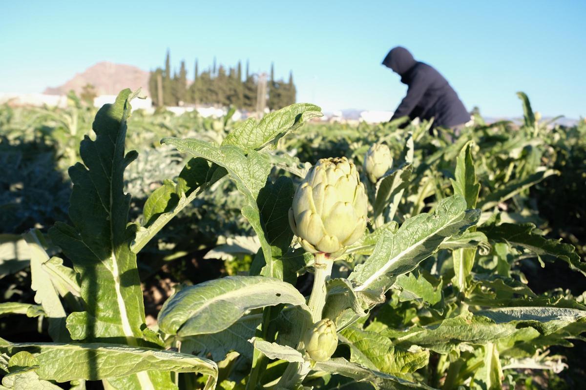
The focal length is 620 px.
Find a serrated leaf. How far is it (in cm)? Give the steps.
Location: (222, 302)
Endpoints: (159, 318), (293, 286)
Size in pixels = √((293 - 159)² + (318 - 286)²) = 138 px
Actual size ≈ 14.6 cm
Distance from the camera = focal length · actual size / size in pixels = 620 · 14.6 / 138 = 65.6 cm
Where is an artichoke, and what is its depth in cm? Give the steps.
Location: (328, 207)
Endpoints: (320, 251), (339, 158)
Size in pixels = √((339 - 320)² + (251 - 158)²) = 95 px
Actual size ≈ 10.1 cm
Distance from the camera = focal length · actual size / size in pixels = 620 · 10.1 / 95 = 65.9 cm
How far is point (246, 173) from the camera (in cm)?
67.0
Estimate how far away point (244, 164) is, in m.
0.669
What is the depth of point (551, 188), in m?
0.877
